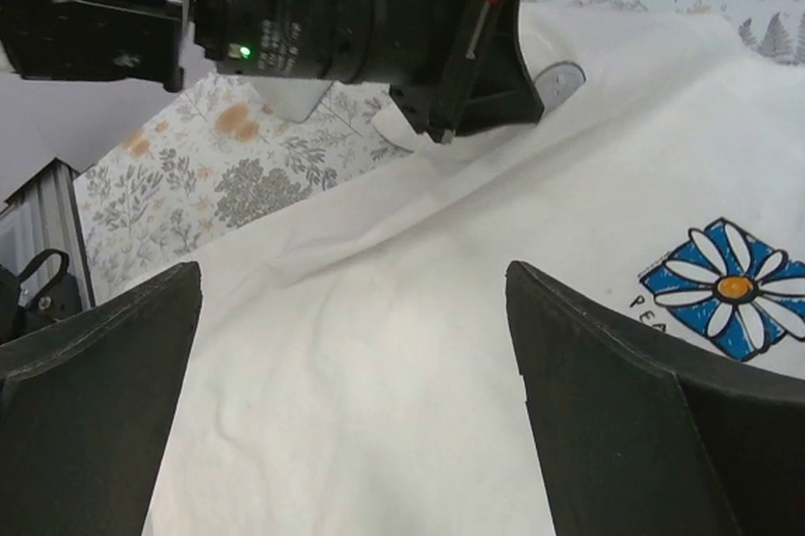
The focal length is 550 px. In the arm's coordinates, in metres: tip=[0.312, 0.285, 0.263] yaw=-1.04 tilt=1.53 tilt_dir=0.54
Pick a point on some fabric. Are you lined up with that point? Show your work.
Fabric: at (351, 403)
Going straight down, the gripper lands at: (524, 466)
Error right in the picture ≈ -0.113 m
Error up in the picture ≈ 0.052 m
Picture right, in the arm's axes = (cos(yaw), sin(yaw)) = (cos(-1.04), sin(-1.04)) = (0.506, -0.862)
Picture up, in the arm's axes = (-sin(yaw), cos(yaw)) = (0.862, 0.506)
Move = error right · picture right + error up · picture up = -0.113 · (0.506, -0.862) + 0.052 · (0.862, 0.506) = (-0.012, 0.124) m
New position = tip + move = (0.312, 0.285) + (-0.012, 0.124) = (0.300, 0.409) m
Distance to move = √((-0.012)² + 0.124²) = 0.125 m
Lined up (within 0.02 m)? 0.125 ≥ 0.02, so no
